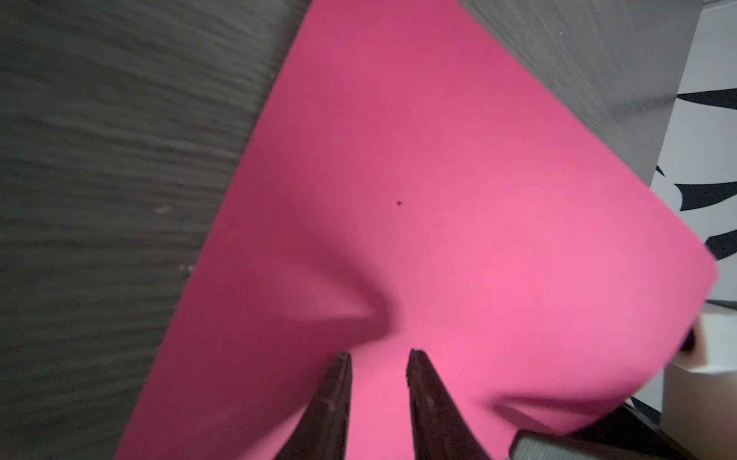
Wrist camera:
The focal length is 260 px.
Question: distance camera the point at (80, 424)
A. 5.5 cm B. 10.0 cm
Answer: A

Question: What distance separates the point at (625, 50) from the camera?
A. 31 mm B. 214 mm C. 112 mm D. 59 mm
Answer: B

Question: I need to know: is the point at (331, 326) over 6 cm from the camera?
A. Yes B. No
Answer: A

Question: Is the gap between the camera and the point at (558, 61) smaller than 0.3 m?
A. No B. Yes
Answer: B

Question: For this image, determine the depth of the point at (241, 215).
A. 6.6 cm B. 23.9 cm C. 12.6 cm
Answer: A

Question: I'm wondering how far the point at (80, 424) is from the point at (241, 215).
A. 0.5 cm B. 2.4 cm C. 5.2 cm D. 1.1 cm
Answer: C

